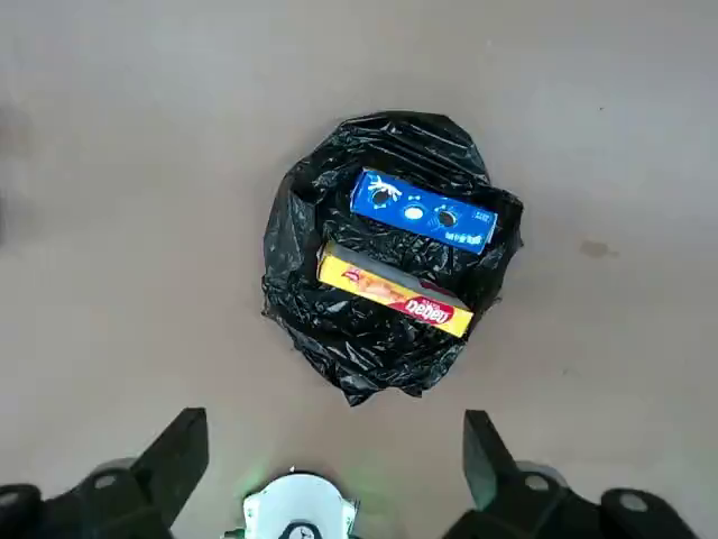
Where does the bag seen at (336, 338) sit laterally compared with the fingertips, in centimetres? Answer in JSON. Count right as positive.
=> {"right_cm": -3.3}
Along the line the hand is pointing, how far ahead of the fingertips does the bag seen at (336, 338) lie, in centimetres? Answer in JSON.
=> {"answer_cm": 43.3}
